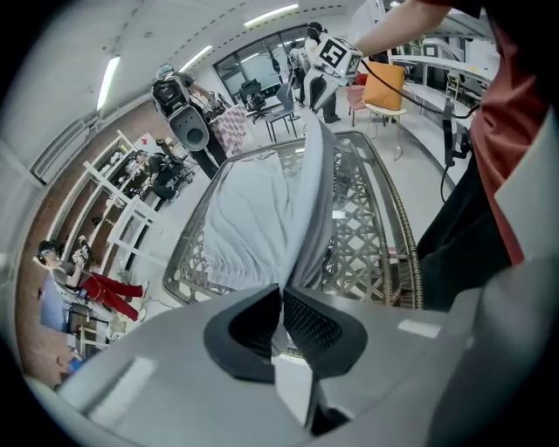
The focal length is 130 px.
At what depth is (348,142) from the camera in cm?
38.3

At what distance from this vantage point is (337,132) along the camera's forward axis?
0.418 meters

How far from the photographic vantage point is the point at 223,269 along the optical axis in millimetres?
284

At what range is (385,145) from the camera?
1228 mm

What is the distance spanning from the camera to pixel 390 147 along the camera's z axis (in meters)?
1.187

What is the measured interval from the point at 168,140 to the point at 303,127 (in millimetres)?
4080

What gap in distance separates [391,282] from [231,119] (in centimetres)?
209.1

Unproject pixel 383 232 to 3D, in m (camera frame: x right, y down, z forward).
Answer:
(0.209, 0.025, 0.221)

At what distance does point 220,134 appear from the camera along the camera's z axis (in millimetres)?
1323

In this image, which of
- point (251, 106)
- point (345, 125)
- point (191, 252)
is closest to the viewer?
point (191, 252)

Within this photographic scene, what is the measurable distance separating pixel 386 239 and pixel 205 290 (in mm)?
413

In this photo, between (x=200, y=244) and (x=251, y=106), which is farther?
(x=251, y=106)

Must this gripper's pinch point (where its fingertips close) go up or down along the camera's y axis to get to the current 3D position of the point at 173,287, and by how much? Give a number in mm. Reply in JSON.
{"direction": "down", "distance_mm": 141}

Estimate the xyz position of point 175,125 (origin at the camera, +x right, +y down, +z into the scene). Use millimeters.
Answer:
(-946, -874, 857)

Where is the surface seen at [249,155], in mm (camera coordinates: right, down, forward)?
(-130, -291, 549)

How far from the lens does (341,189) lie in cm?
30.4

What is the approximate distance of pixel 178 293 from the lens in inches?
11.03

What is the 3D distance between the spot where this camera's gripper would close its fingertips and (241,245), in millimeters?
211

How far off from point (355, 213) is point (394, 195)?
0.336 feet

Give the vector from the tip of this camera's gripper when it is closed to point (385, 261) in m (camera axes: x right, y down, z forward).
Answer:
(0.187, 0.022, 0.083)

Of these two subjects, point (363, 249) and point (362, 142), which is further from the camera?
point (362, 142)

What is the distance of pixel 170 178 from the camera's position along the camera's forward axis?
2.315m

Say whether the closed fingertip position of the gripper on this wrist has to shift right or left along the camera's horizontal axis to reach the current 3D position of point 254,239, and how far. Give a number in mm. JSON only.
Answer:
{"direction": "left", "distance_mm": 62}

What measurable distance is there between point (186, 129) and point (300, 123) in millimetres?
2141

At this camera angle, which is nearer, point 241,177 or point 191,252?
point 191,252

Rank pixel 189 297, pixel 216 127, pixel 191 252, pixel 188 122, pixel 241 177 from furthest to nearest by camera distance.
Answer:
pixel 216 127
pixel 188 122
pixel 241 177
pixel 191 252
pixel 189 297

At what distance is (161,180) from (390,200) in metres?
3.407
